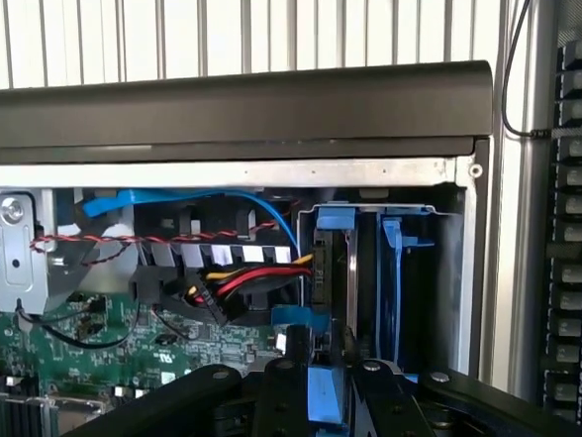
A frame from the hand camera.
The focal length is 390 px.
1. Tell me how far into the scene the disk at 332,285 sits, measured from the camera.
0.181 metres.
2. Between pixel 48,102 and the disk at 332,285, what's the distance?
0.157 metres.
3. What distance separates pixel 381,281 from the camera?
0.208 metres.
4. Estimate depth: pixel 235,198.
0.234 metres.
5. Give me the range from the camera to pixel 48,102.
0.180 metres.
